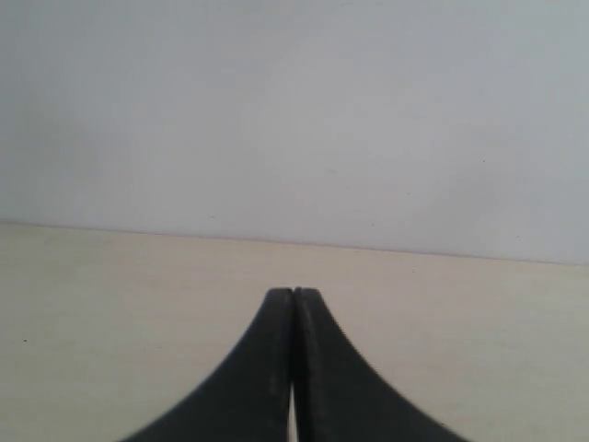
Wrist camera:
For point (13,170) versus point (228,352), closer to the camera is point (228,352).
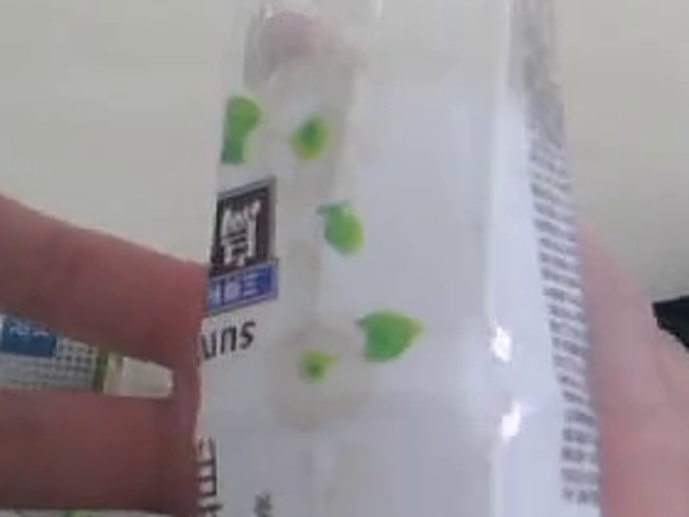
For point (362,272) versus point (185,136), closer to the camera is point (362,272).
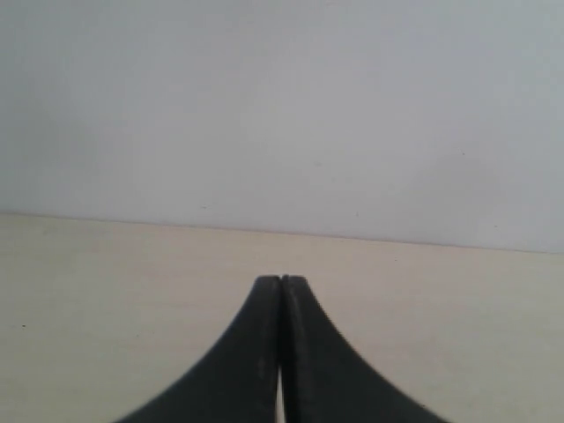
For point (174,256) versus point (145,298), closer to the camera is point (145,298).
